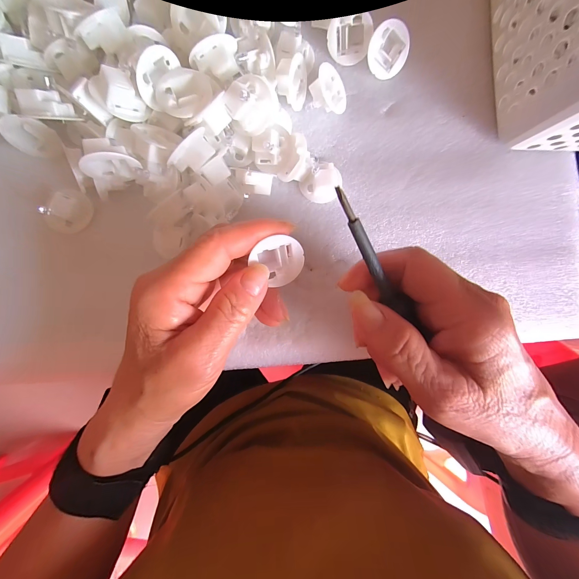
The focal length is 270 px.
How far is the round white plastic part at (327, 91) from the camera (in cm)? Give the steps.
Endpoints: (322, 62), (339, 114)
Physical size ≈ 4.1 cm
Apparent size = √((339 - 322)² + (114 - 62)²) = 55 px
Depth = focal length · physical size / apparent size = 270 · 4.1 / 55 = 20.1 cm
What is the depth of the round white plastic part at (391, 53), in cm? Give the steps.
Endpoints: (396, 18), (381, 80)
Physical size ≈ 4.8 cm
Apparent size = √((396 - 381)² + (80 - 18)²) = 64 px
Depth = focal length · physical size / apparent size = 270 · 4.8 / 64 = 20.2 cm
